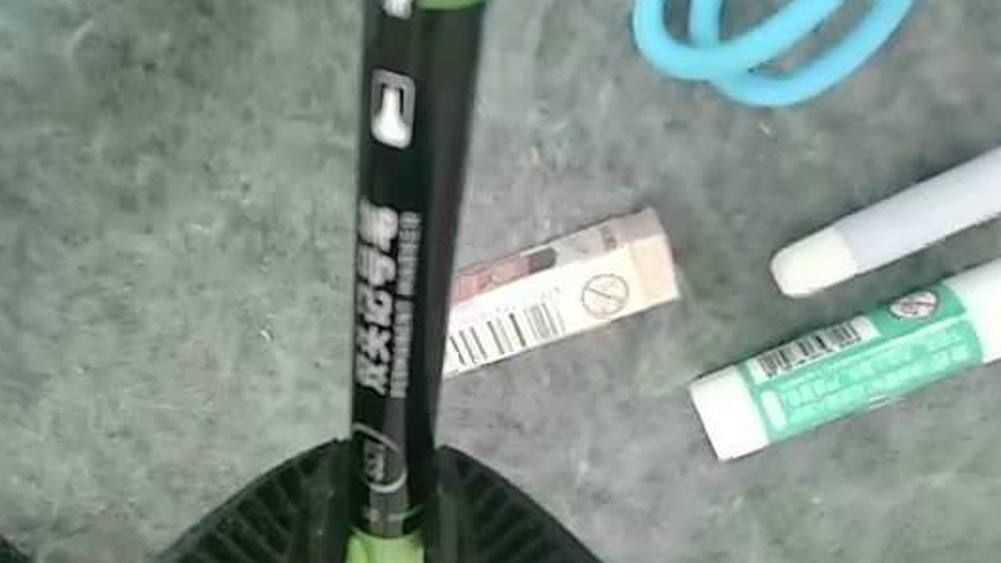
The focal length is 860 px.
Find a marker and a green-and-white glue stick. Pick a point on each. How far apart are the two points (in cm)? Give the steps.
Marker: pixel (992, 183), depth ≈ 17.5 cm
Green-and-white glue stick: pixel (975, 318), depth ≈ 18.7 cm
Difference in the image plane ≈ 2.7 cm
Depth difference = 18.7 - 17.5 = 1.2 cm
Total distance = √(difference in the image plane² + depth difference²) = √(2.7² + 1.2²) = 3.0 cm
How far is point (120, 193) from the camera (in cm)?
19.1
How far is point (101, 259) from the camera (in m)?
0.199
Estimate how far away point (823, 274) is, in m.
0.187
